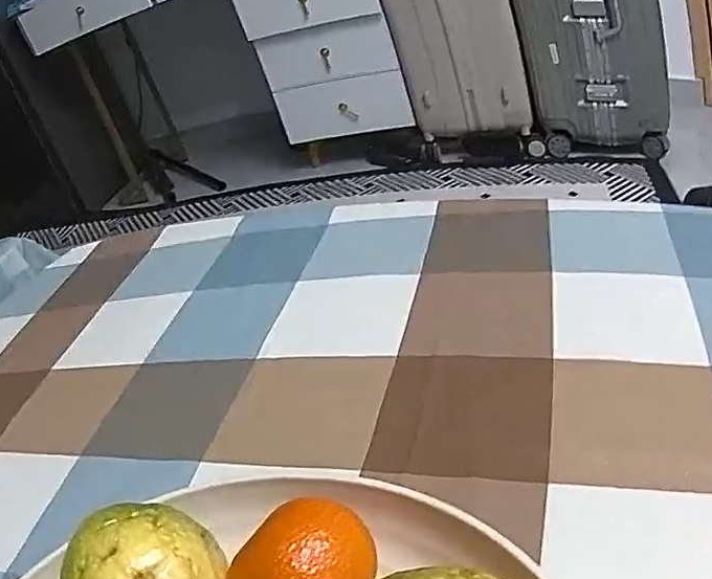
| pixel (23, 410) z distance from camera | 30 centimetres |
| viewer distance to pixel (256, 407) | 26 centimetres |
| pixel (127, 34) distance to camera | 199 centimetres |
